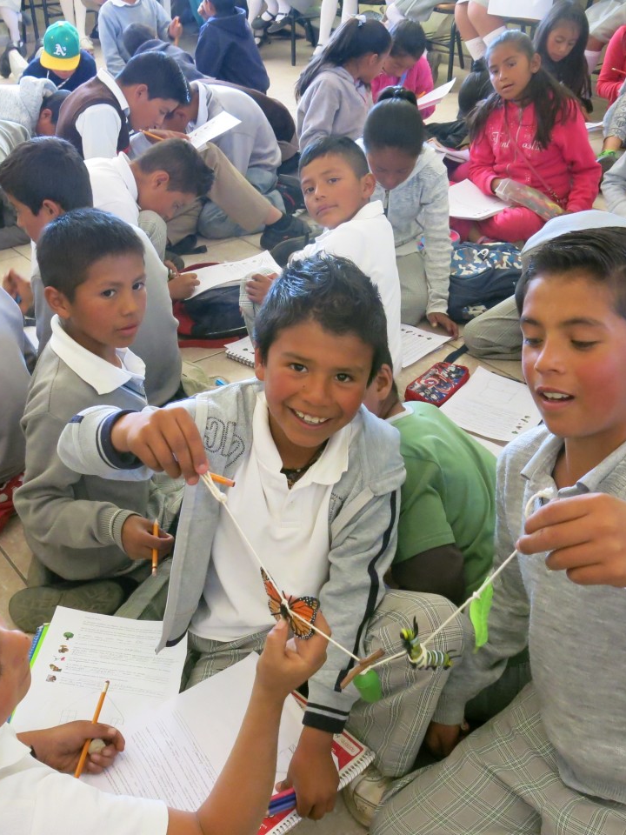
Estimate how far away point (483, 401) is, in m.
2.28
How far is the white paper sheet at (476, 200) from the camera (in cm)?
322.3
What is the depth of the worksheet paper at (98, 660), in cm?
137.8
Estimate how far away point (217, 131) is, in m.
2.96
